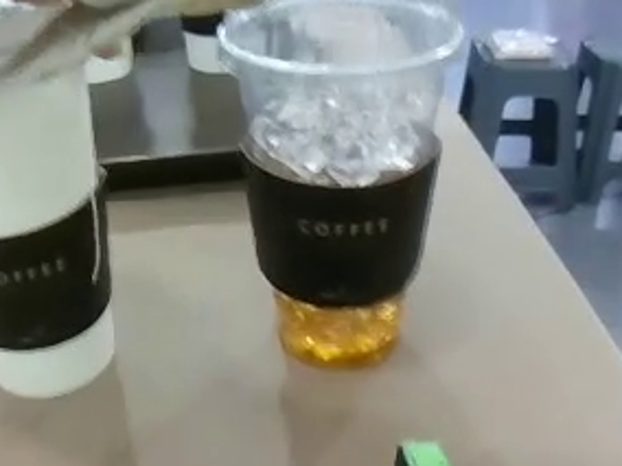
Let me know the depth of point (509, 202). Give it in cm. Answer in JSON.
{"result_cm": 46.6}
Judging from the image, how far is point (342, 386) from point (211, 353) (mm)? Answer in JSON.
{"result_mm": 63}
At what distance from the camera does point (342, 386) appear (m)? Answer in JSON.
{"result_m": 0.340}
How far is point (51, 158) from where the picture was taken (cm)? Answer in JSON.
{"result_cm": 27.4}
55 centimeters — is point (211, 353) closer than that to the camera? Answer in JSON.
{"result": true}
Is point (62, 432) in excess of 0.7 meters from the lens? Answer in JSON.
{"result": false}
